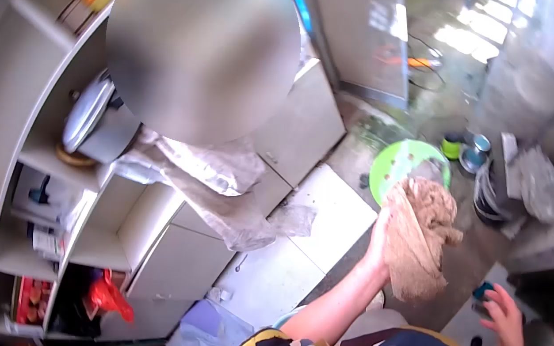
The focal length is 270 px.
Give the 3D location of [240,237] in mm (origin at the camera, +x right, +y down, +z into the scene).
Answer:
(-170, 288, 1213)

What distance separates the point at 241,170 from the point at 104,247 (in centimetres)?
79.8

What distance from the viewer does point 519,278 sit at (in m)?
0.814

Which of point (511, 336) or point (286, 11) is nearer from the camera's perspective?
point (511, 336)

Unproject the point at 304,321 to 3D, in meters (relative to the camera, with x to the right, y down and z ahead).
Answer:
(0.036, 0.227, 0.371)

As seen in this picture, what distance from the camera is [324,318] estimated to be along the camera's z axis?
0.362 meters

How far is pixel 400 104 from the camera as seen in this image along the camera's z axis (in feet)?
5.004

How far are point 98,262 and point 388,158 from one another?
53.35 inches

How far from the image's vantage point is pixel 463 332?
2.923ft

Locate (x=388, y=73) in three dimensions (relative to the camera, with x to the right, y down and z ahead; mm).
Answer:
(605, -590, 1390)

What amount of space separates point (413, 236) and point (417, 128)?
135.1 cm

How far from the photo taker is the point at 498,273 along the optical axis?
2.963ft

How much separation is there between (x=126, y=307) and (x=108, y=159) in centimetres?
68.6

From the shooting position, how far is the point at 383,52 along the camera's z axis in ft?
5.607

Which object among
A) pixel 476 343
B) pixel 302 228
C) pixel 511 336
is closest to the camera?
pixel 511 336

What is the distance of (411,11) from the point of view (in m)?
1.825

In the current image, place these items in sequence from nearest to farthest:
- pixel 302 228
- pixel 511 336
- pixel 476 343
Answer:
pixel 511 336 → pixel 476 343 → pixel 302 228

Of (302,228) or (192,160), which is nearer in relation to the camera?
(192,160)

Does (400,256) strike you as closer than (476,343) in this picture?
Yes

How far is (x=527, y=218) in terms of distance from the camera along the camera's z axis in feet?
3.045

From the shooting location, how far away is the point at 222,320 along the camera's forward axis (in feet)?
5.036

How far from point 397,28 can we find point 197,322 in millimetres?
2057

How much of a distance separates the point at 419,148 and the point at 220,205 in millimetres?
820
